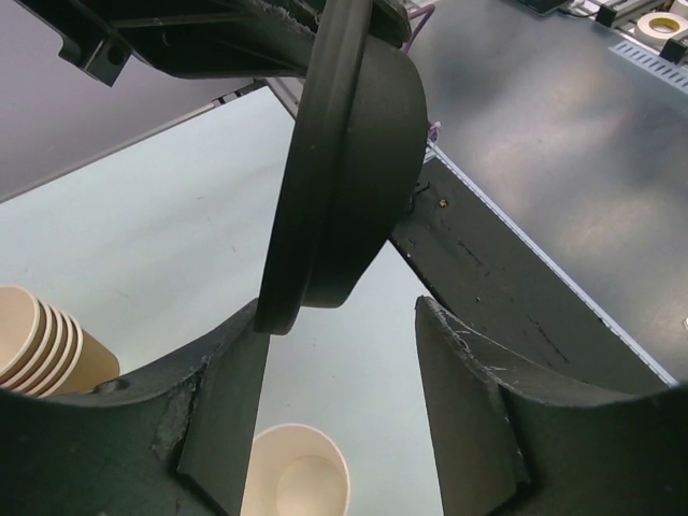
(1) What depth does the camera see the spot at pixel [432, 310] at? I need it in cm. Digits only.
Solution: 13.2
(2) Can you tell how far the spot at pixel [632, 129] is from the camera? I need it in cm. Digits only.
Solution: 54.5
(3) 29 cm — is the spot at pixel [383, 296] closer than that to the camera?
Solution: Nope
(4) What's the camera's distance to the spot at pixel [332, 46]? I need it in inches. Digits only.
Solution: 3.0
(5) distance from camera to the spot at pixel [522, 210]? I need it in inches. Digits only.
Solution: 19.5
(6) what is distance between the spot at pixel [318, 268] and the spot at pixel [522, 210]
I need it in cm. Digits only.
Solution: 46.6
